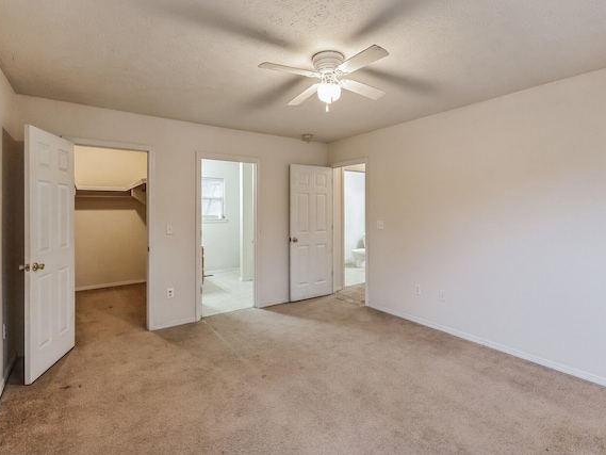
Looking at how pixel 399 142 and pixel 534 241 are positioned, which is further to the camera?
pixel 399 142

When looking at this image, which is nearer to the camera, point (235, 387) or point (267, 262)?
point (235, 387)

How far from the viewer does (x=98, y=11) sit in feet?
6.09

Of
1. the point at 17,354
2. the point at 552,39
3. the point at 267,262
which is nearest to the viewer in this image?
the point at 552,39

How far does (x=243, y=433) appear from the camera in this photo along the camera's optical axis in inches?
80.3

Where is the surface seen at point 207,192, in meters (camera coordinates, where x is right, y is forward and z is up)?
(-2.00, 7.28, 0.74)

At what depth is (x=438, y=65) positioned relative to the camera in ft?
8.02

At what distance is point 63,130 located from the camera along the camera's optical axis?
335 centimetres

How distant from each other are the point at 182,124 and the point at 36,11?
2.12 m

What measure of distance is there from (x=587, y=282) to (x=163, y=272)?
13.1 ft

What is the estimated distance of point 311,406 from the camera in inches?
90.3

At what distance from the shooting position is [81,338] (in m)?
3.57

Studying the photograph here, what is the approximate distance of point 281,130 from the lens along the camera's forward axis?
14.4 feet

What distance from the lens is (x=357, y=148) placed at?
469 centimetres

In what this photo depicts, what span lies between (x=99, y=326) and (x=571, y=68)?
5049mm

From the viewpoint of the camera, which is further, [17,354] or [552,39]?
[17,354]

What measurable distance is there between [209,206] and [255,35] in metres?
5.58

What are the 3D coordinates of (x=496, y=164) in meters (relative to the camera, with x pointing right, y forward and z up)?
(1.81, 3.12, 0.59)

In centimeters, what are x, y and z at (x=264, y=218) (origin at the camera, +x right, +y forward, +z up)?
(-51, 464, 12)

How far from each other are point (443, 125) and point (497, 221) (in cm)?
117

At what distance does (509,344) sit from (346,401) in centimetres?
176

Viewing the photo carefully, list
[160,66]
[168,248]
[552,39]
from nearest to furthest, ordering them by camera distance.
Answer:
[552,39] < [160,66] < [168,248]

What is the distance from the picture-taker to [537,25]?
1893mm
